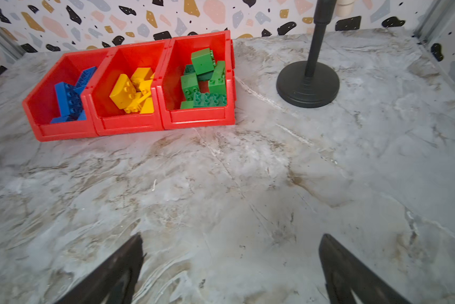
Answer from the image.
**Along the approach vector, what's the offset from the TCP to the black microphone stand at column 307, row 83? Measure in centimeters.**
About 27.5 cm.

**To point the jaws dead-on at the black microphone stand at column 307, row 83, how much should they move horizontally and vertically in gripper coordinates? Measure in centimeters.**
Shift 14.6 cm to the right and 3.0 cm up.

